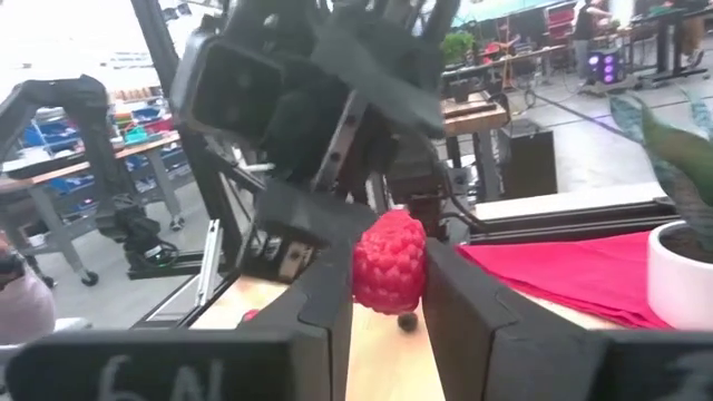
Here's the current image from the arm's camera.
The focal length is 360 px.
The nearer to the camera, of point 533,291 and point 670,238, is point 670,238.
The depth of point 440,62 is 16.5 centimetres.
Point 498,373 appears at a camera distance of 6.1 centimetres.
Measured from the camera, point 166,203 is 382.9 centimetres away.
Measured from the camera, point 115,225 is 71.0 centimetres away.
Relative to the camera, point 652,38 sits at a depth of 442.9 centimetres.
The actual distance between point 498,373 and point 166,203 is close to 428.7 centimetres.
